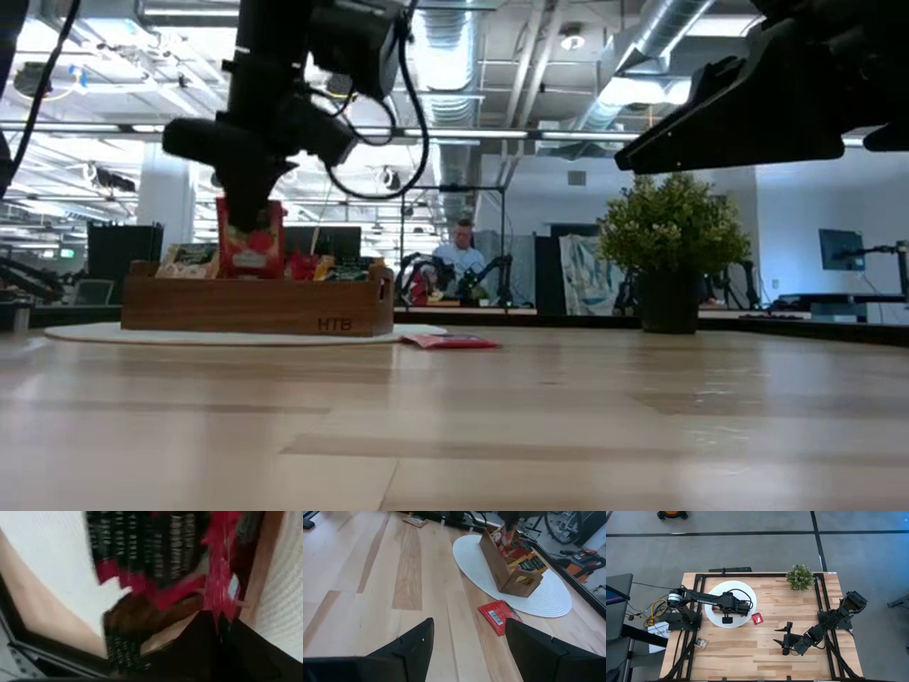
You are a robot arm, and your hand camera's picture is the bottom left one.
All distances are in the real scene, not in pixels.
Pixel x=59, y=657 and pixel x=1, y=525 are 0.178 metres apart.
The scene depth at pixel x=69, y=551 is 0.272 metres.
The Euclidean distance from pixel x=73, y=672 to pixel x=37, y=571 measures 0.150 metres.
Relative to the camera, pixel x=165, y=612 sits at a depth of 0.154 metres.
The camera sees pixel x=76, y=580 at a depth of 0.296 metres.
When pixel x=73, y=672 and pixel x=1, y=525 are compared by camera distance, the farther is pixel x=73, y=672.
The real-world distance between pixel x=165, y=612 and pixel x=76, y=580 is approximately 0.165 metres.
